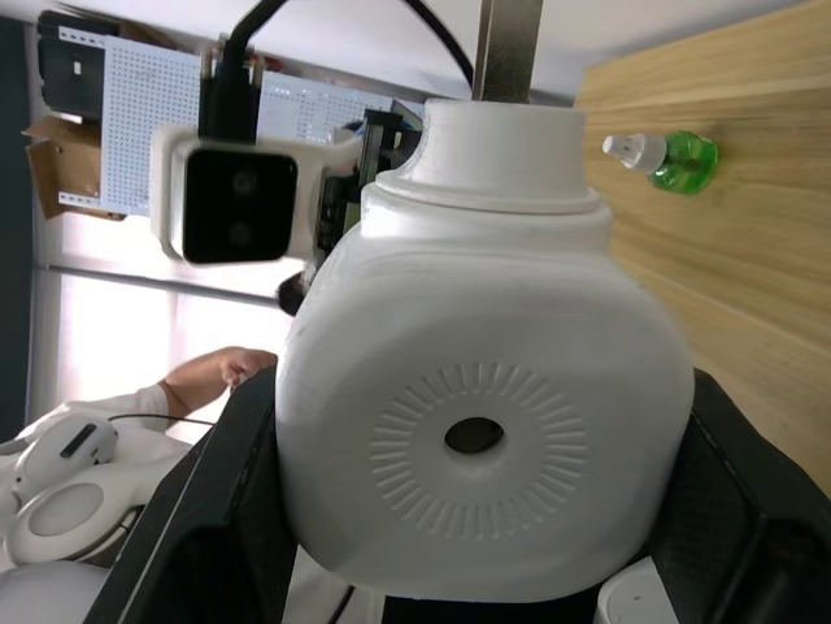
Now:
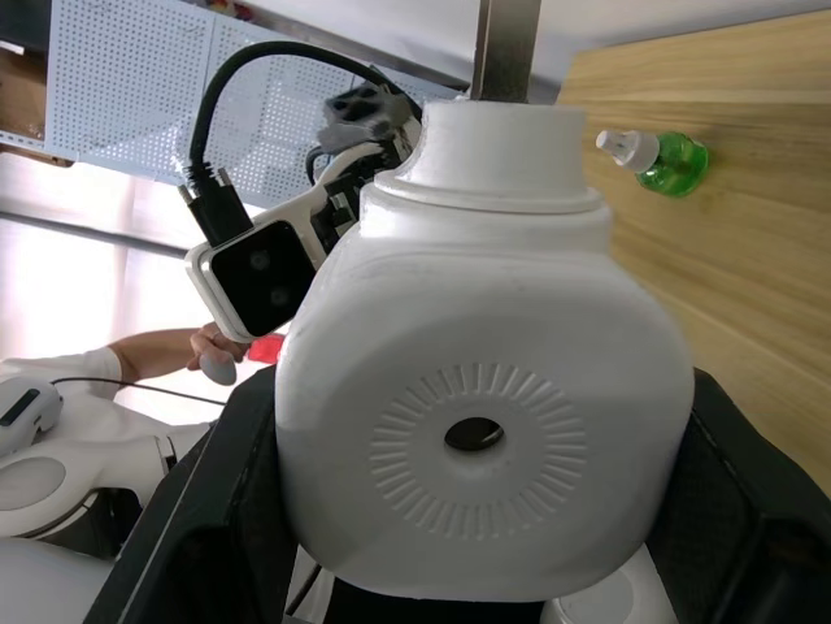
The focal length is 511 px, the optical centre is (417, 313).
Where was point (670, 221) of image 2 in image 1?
[686, 218]
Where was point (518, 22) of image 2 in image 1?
on the gripper
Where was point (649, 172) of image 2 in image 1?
[659, 171]
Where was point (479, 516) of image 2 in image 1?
moved
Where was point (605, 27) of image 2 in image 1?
[610, 40]
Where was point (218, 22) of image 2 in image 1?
hidden
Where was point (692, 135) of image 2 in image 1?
[700, 133]
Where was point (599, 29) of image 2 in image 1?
[604, 42]
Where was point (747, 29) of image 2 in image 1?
[744, 25]
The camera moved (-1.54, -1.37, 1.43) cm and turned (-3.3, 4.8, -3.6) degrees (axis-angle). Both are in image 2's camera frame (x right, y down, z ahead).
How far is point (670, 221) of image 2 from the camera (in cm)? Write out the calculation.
Match in image 1: (686, 218)
Lens distortion: small
Corrected for the turn = (686, 218) rotated by (3.3, -4.8, 3.6) degrees = (642, 207)
Parallax in x = 642 − 670 = -28 px
Pixels from centre = 642 − 417 = 225 px
Depth = (focal length × move right − pixels from centre × move ahead) / parallax = (511 × (-1.54) − 225 × 1.43) / (-28) = (-786.94 − 321.75) / (-28) = -1108.69 / (-28) = 39.6 cm
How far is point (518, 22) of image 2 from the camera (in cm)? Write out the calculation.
Match in image 1: it moves with the camera, so can't triangulate
Depth by eye ≈ 7.0 cm
